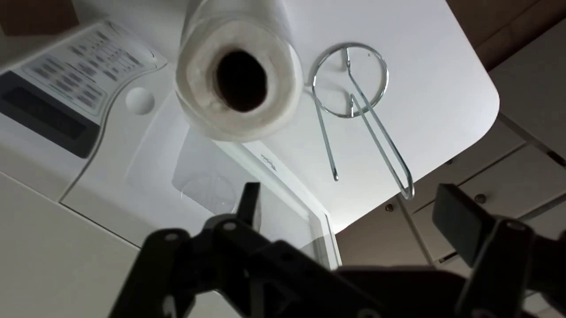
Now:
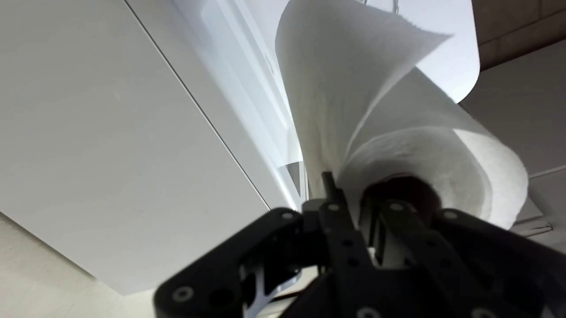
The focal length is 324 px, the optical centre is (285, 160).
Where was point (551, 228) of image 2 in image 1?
out of view
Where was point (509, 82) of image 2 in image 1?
[535, 69]
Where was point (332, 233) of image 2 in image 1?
on the gripper
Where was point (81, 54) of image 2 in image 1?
[55, 268]
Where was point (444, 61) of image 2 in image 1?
[454, 99]
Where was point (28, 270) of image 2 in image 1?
out of view
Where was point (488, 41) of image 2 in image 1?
[497, 31]
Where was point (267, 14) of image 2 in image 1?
hidden
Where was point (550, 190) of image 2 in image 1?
out of view
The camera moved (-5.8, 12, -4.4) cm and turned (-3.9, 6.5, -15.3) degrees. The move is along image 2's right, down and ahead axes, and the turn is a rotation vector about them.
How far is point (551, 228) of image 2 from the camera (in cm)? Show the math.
Match in image 1: out of view, so can't triangulate
Estimated depth ≈ 79.5 cm
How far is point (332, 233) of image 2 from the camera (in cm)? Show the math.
Match in image 1: it moves with the camera, so can't triangulate
Estimated depth ≈ 10.3 cm
